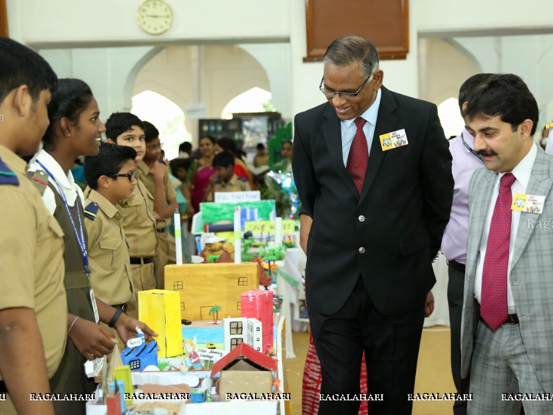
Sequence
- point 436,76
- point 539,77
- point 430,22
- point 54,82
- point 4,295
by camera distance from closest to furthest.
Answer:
1. point 4,295
2. point 54,82
3. point 430,22
4. point 539,77
5. point 436,76

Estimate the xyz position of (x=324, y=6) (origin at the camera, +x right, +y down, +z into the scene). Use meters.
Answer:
(0.41, -1.73, 6.01)

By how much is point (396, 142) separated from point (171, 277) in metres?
1.11

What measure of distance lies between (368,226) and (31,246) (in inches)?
49.3

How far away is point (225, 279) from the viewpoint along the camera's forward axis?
2.95 meters

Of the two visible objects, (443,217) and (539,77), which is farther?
(539,77)

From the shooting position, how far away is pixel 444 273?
5.90 meters

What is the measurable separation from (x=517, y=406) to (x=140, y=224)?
98.6 inches

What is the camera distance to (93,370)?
6.21 ft

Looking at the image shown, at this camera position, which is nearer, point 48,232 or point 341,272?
point 48,232

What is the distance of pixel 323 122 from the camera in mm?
2572

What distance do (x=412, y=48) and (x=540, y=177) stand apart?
164 inches

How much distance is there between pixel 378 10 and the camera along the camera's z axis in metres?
5.97

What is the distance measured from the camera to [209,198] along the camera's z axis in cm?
707

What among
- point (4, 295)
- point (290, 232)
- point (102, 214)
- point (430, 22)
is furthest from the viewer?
point (430, 22)

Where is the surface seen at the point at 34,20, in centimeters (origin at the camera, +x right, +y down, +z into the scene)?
(-213, -165, 623)

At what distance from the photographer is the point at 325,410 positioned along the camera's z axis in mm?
2570

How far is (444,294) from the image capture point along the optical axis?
6039 millimetres

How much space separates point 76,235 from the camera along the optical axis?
2.10 metres

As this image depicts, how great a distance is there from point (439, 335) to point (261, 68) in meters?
14.6

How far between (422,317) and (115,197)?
1.56m

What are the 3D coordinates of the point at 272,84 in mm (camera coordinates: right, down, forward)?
(-77, -2452, 13919)

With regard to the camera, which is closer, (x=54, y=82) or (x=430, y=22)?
(x=54, y=82)
